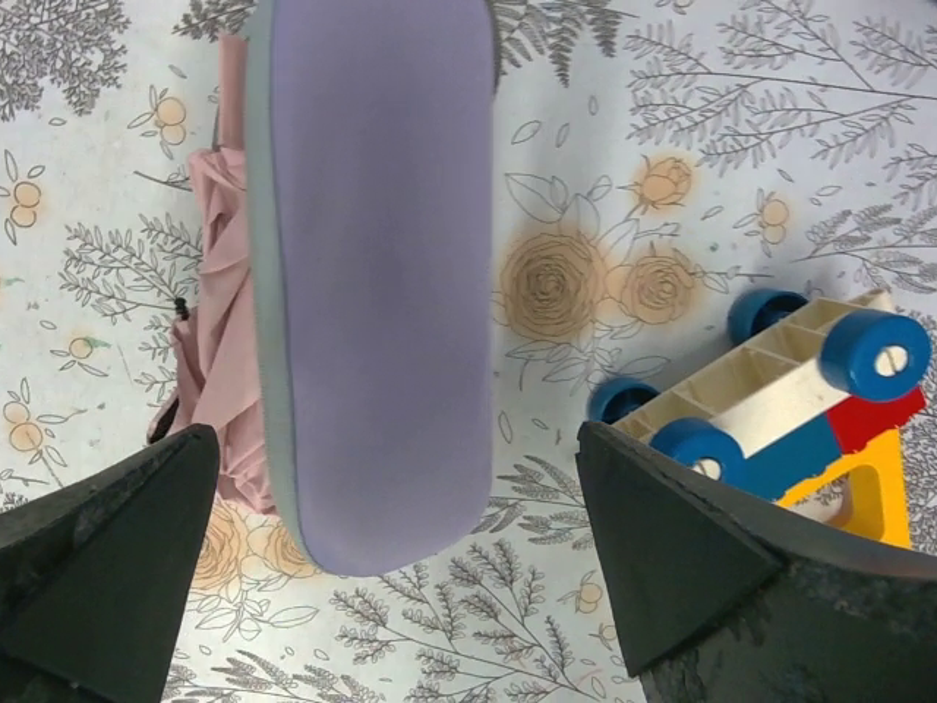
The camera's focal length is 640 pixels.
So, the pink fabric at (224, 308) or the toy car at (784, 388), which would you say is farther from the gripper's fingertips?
the toy car
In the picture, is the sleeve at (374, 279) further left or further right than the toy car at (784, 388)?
left
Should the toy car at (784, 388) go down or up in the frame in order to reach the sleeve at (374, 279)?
up
